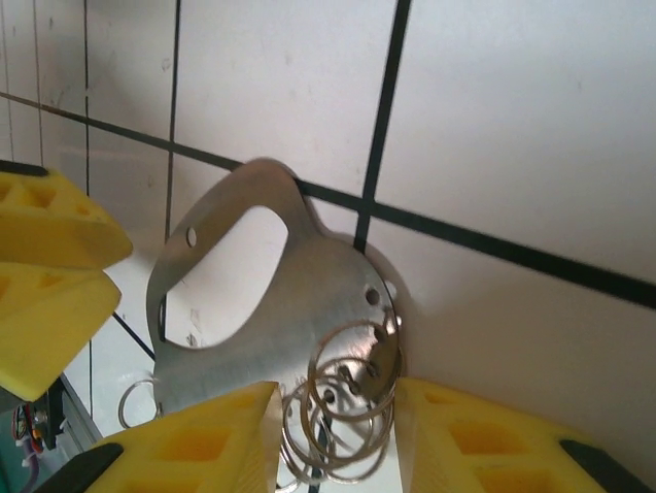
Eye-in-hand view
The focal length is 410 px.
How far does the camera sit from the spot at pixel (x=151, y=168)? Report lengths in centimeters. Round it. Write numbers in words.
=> seventeen centimetres
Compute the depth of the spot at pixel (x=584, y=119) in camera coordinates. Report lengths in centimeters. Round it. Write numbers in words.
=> seven centimetres
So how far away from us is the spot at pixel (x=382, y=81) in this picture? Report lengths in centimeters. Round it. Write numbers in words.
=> nine centimetres
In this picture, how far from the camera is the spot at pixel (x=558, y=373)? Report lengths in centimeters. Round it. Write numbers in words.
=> seven centimetres
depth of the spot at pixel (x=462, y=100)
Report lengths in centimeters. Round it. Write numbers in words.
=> eight centimetres
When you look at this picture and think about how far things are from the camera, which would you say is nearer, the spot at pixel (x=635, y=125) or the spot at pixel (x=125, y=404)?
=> the spot at pixel (x=635, y=125)
